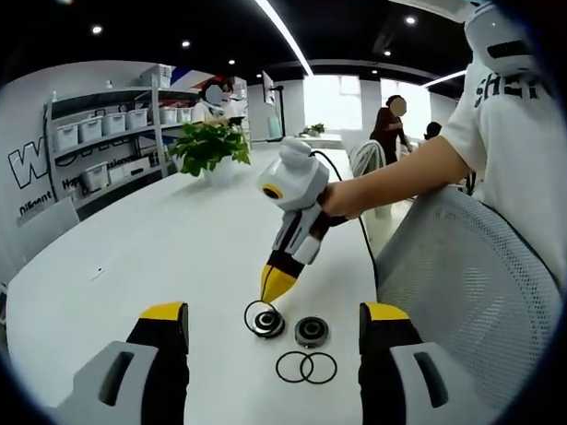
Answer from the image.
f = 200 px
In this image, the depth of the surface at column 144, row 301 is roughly 10.1 inches.
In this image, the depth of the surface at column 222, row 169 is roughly 32.5 inches.
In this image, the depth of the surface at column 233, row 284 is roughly 12.1 inches.
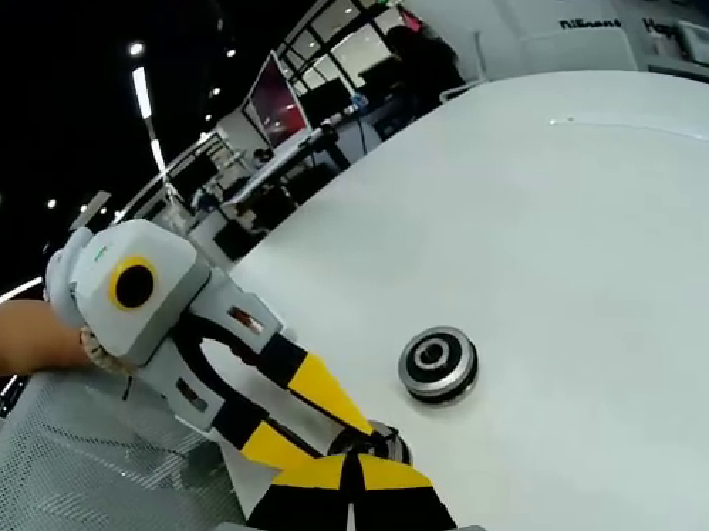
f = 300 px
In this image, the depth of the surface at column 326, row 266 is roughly 13.3 inches.
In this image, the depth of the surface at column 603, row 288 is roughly 5.2 inches.
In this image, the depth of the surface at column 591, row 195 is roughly 7.5 inches.
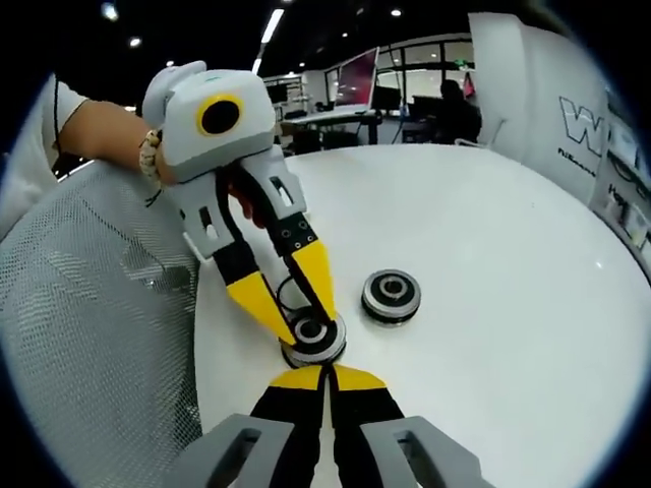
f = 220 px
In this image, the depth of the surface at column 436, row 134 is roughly 56.6 inches.
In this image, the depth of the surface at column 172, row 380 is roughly 4.4 inches.
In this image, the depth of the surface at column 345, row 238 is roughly 8.7 inches.
